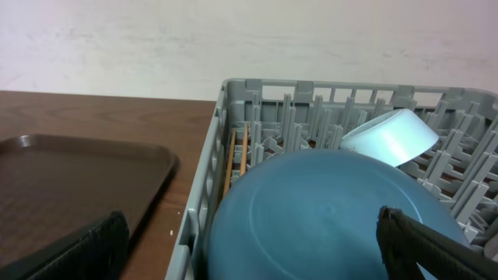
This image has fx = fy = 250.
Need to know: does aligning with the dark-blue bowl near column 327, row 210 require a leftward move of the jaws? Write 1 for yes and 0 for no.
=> 0
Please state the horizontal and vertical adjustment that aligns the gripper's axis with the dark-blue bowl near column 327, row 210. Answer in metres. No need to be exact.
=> right by 0.05 metres; down by 0.04 metres
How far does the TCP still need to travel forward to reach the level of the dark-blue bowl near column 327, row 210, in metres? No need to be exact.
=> ~0.06 metres
